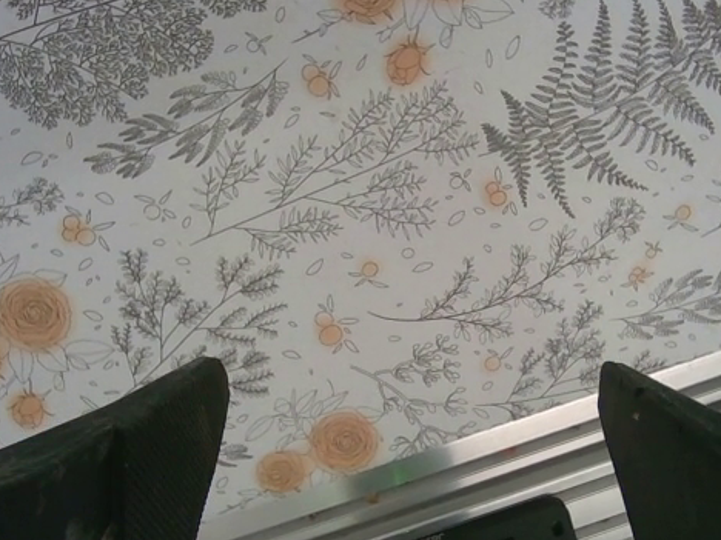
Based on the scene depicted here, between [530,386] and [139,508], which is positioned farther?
[530,386]

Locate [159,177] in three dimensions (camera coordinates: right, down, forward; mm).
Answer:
(-102, -47, 319)

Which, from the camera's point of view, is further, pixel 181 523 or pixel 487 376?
pixel 487 376

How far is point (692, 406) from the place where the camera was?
106 mm

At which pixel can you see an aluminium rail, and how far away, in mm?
(566, 442), 357 mm

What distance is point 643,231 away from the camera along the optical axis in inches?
12.92

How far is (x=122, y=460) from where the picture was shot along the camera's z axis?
9.4 cm

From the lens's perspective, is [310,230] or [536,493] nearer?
[310,230]

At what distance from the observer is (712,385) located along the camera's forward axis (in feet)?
1.14

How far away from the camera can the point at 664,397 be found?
0.11 meters

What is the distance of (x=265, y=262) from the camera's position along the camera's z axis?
1.079ft

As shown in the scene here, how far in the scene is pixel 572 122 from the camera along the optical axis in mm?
316

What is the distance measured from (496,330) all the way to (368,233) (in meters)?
0.09

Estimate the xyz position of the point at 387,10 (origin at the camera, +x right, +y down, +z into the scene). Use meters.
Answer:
(0.014, -0.129, 0.304)

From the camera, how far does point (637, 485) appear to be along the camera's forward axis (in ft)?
0.40

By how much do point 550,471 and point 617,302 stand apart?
0.11 m

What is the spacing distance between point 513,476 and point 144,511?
0.30 metres

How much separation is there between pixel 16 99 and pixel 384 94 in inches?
7.12
